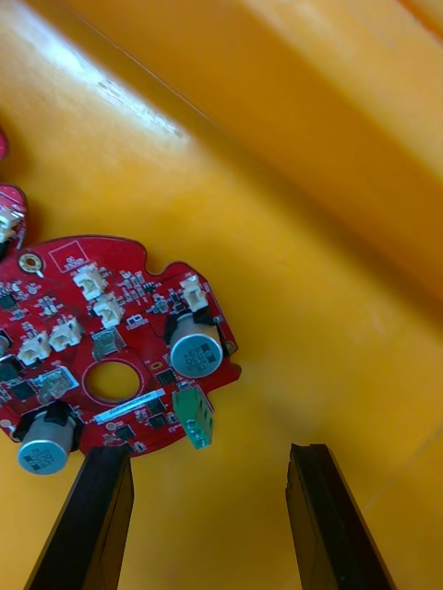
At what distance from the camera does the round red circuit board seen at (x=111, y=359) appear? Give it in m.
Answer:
0.124 meters
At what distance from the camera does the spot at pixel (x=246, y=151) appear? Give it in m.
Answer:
0.117 meters
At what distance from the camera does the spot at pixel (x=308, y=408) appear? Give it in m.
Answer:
0.144 meters
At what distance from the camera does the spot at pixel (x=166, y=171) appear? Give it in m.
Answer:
0.117 meters
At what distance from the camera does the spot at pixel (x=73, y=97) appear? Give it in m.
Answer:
0.110 meters
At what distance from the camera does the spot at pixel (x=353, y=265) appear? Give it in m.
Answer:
0.129 meters
